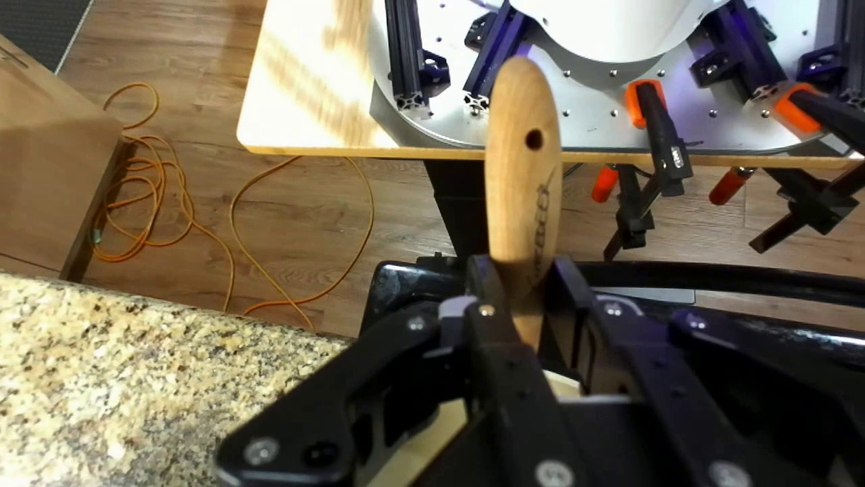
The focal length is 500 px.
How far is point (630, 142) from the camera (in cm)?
41.8
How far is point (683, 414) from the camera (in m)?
0.08
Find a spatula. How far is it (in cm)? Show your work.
Pixel: (522, 193)
Endpoints: (486, 202), (561, 202)
Size in pixels = 561 - 486 = 75 px
Actual size: about 2.3 cm
Depth = focal length * actual size / size in pixels = 500 * 2.3 / 75 = 15.3 cm
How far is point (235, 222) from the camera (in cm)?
149.3
